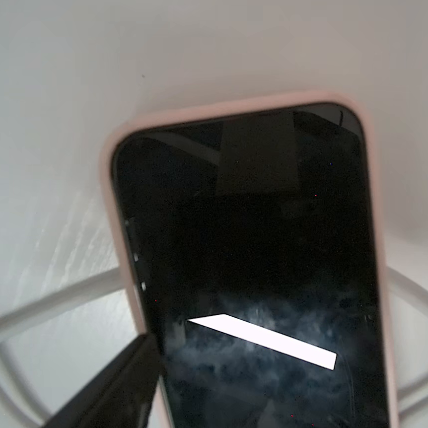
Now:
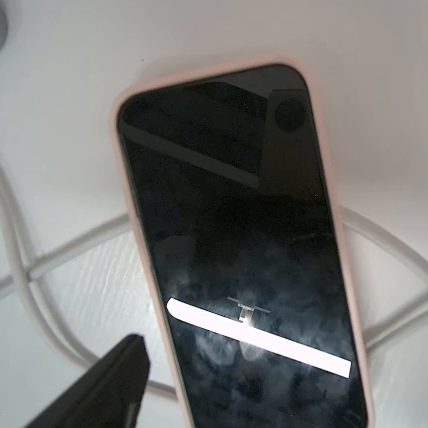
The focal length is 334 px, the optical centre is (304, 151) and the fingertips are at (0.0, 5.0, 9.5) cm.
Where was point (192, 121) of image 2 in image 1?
[205, 167]
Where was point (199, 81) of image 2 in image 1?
[225, 117]
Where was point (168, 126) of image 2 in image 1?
[174, 173]
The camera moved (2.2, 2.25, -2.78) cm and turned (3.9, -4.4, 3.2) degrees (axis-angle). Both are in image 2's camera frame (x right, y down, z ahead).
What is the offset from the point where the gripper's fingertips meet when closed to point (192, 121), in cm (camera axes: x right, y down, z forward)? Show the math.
Match in image 1: (205, 167)
Lens distortion: small
Corrected for the turn = (205, 167) rotated by (-3.9, 4.4, -3.2) degrees = (233, 194)
Disparity in y = 194 - 121 = 73 px
Pixels from centre = 194 - 151 = 43 px
Depth = (focal length * move down - pixels from centre * move ahead) / disparity = (334 * 2.25 - 43 * (-2.78)) / 73 = (751.5 - (-119.54)) / 73 = 871.04 / 73 = 11.9 cm
Right of the camera = (x - centre x) * depth / focal length = (192 - 304) * 11.9 / 334 = -4.0 cm
Down from the camera = (y - centre y) * depth / focal length = (121 - 151) * 11.9 / 334 = -1.1 cm
Offset = (right, down, depth) - fingertips = (-4.0, -1.1, 11.9) - (0.0, 5.0, 9.5) = (-4.0, -6.1, 2.4) cm
Between the fingers? no
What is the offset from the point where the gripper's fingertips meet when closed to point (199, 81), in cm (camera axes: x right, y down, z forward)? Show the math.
Match in image 1: (225, 117)
Lens distortion: small
Corrected for the turn = (225, 117) rotated by (-3.9, 4.4, -3.2) degrees = (251, 144)
Disparity in y = 144 - 81 = 63 px
Pixels from centre = 144 - 151 = -7 px
Depth = (focal length * move down - pixels from centre * move ahead) / disparity = (334 * 2.25 - (-7) * (-2.78)) / 63 = (751.5 - 19.46) / 63 = 732.04 / 63 = 11.6 cm
Right of the camera = (x - centre x) * depth / focal length = (199 - 304) * 11.6 / 334 = -3.6 cm
Down from the camera = (y - centre y) * depth / focal length = (81 - 151) * 11.6 / 334 = -2.4 cm
Offset = (right, down, depth) - fingertips = (-3.6, -2.4, 11.6) - (0.0, 5.0, 9.5) = (-3.6, -7.4, 2.1) cm
Between the fingers? no
